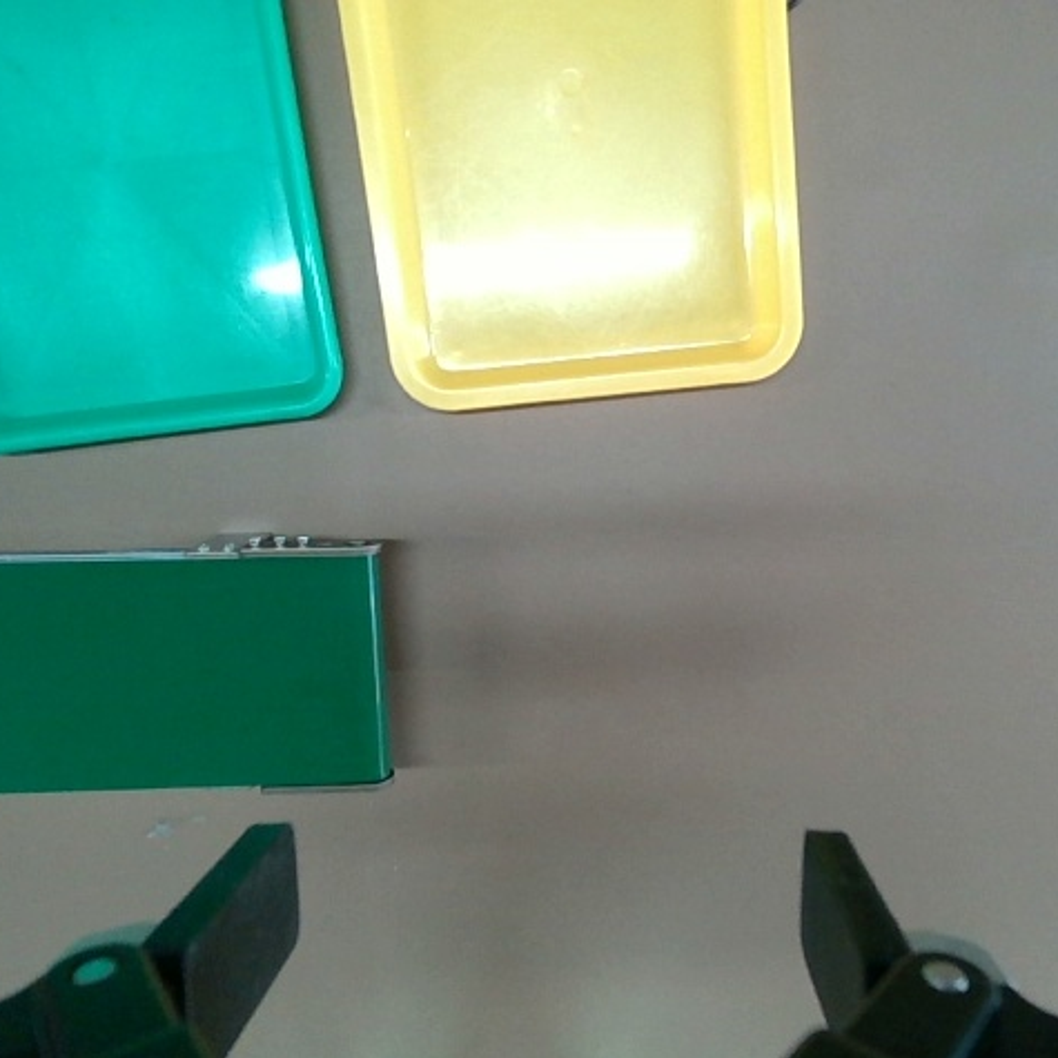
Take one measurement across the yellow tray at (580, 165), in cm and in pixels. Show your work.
Real size ≈ 26.1 cm
Edge pixels: (371, 206), (793, 183)
Size in pixels = √((793 − 371)² + (206 − 183)²) = 423 px
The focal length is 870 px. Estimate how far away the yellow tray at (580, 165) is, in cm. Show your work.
Depth = focal length × real size / size in pixels = 870 × 26.1 / 423 = 53.7 cm
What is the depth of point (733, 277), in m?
0.57
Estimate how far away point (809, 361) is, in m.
0.58
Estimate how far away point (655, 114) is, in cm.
54.5
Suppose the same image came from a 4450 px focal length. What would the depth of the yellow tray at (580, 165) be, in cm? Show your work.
Depth = focal length × real size / size in pixels = 4450 × 26.1 / 423 = 274.6 cm
